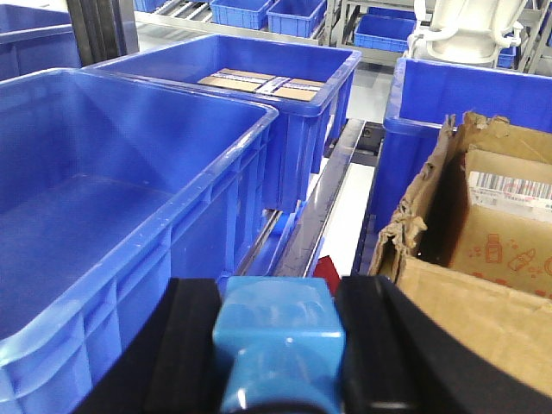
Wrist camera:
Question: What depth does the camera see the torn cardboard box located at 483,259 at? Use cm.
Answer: 34.9 centimeters

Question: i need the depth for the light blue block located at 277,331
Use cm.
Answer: 9.2 centimeters

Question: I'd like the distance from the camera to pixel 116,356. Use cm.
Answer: 27.2 centimeters

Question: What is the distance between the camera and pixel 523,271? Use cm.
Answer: 34.0 centimeters

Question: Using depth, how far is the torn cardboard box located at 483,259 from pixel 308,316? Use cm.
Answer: 30.1 centimeters

